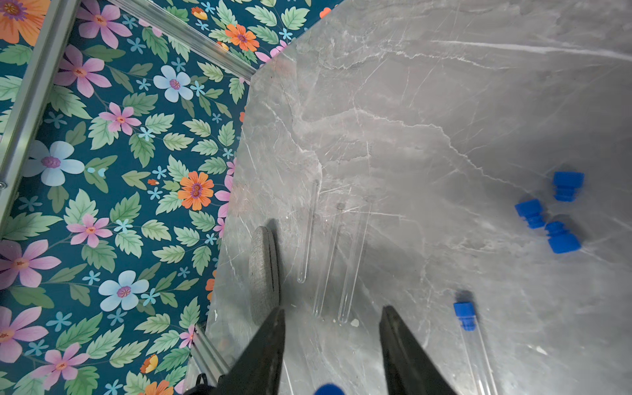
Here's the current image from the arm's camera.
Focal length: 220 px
The grey speckled cylinder at (263, 274) appears at a camera distance of 0.386 m.
The camera sees the point at (136, 128) at a depth of 0.559 m.
In this image, the depth of the point at (482, 368) is roughly 0.188 m.
Looking through the camera, the point at (526, 206) is about 0.178 m away.
The 3D distance between the grey speckled cylinder at (263, 274) and the point at (463, 102) comes to 0.371 m.
Of the point at (463, 102) and the point at (176, 31), the shallower in depth is the point at (463, 102).
The camera depth at the point at (283, 98) is 0.526 m.
